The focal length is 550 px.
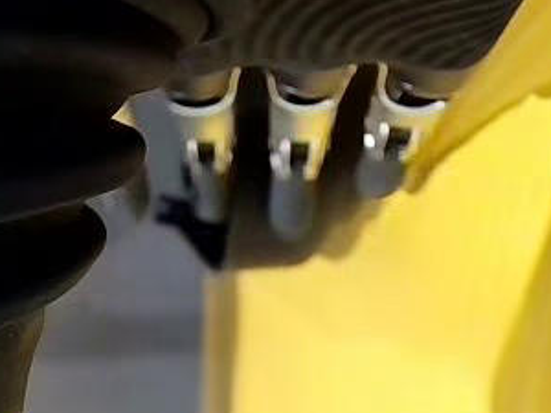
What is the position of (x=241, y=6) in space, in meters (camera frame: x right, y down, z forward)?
(-0.004, -0.023, 0.068)

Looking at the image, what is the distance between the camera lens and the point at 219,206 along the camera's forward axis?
187 mm

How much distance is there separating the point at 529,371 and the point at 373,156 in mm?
66

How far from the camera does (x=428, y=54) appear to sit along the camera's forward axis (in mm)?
97

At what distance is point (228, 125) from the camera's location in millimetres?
163

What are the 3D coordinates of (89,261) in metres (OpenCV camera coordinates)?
(-0.024, 0.007, 0.068)

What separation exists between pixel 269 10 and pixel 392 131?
0.227 feet

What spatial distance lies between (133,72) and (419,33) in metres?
0.049

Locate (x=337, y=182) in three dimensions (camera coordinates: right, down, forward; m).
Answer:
(0.017, -0.007, 0.167)

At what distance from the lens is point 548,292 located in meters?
0.121

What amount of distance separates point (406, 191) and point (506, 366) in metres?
0.054

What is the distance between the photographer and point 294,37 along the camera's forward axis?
0.087m

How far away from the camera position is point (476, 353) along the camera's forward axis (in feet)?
0.451

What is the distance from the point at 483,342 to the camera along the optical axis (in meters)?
0.136

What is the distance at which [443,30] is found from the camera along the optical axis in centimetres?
9.1

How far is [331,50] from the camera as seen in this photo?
91 millimetres
